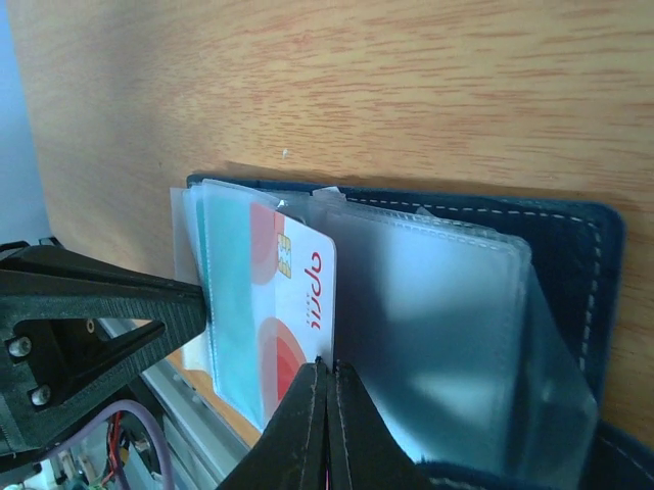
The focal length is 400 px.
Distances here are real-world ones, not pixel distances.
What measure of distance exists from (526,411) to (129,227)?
250mm

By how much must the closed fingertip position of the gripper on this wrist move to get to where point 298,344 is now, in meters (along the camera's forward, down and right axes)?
(0.008, -0.007, -0.007)

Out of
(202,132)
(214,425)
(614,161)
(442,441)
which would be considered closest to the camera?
(614,161)

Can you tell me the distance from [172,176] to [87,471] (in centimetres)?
61.6

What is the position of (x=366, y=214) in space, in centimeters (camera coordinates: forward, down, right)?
(9.5, -0.6, 1.0)

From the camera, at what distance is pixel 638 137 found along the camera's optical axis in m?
0.062

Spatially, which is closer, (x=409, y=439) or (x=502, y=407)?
(x=502, y=407)

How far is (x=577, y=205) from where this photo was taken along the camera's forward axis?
0.069m

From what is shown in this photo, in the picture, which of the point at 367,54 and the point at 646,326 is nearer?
the point at 646,326

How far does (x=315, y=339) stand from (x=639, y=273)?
2.52 inches

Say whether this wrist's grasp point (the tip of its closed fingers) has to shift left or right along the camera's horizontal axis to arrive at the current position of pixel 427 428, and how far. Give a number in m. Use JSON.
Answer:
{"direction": "right", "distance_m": 0.022}

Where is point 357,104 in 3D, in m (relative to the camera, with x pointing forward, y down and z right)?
(0.101, -0.035, 0.008)

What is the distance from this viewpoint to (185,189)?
0.167 meters

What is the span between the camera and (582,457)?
71mm

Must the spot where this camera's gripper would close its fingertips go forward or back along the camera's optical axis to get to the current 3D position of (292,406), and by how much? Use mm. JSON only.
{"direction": "back", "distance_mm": 26}

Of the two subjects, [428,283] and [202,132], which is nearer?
[428,283]

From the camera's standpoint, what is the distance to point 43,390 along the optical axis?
150 mm

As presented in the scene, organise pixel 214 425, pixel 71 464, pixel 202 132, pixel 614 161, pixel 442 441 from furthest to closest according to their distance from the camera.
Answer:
pixel 71 464 > pixel 214 425 > pixel 202 132 > pixel 442 441 > pixel 614 161

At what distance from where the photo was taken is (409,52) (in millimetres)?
87

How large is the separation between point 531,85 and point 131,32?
19.5cm

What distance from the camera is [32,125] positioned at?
441mm

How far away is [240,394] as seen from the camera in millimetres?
150

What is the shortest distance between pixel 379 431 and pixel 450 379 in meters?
0.026

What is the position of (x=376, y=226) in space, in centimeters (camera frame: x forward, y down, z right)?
(9.1, -0.4, 1.2)

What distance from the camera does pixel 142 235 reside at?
243 millimetres

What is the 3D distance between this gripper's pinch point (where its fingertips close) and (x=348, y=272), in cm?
2.7
